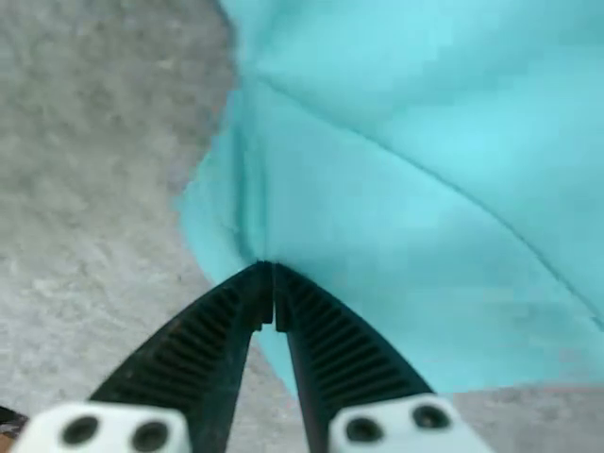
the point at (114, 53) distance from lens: 0.095 metres
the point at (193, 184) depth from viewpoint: 0.115 metres
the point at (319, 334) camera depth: 0.102 metres
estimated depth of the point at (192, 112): 0.102 metres
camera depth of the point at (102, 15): 0.090 metres
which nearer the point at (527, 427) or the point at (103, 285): The point at (103, 285)
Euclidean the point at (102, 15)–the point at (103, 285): 0.087 metres
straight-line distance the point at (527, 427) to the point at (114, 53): 0.194 metres
